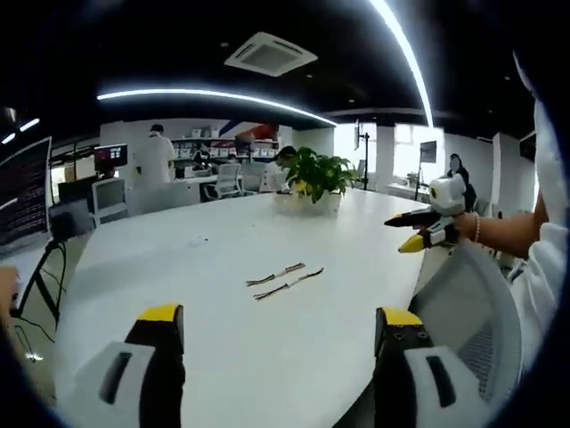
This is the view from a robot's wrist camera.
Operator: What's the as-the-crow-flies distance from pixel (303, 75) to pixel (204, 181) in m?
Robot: 2.80
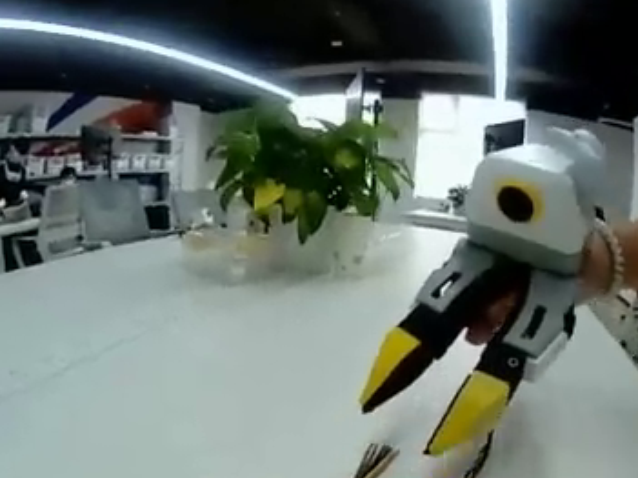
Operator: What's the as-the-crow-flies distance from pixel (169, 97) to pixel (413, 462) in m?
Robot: 7.01
